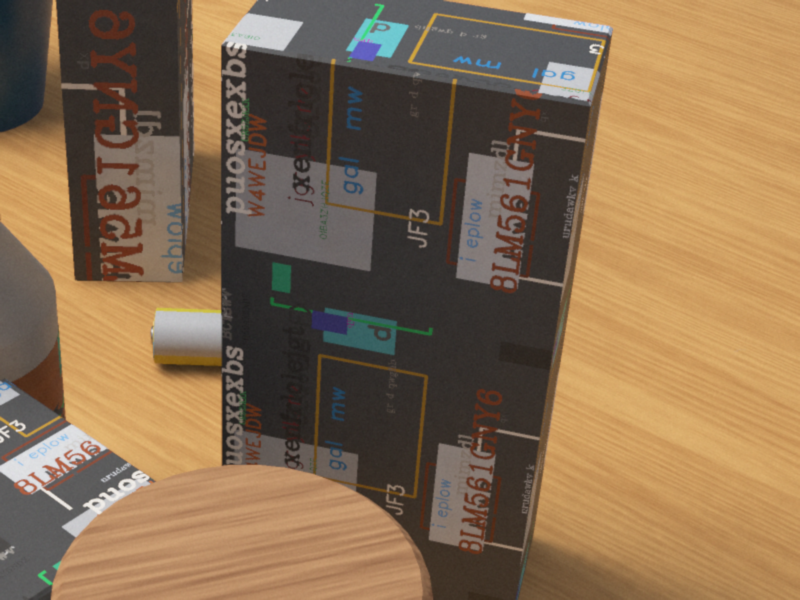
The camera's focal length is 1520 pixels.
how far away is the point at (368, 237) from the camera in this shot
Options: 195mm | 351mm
351mm
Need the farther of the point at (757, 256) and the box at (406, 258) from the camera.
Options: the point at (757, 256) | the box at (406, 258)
the point at (757, 256)
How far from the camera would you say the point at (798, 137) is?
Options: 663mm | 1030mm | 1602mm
663mm
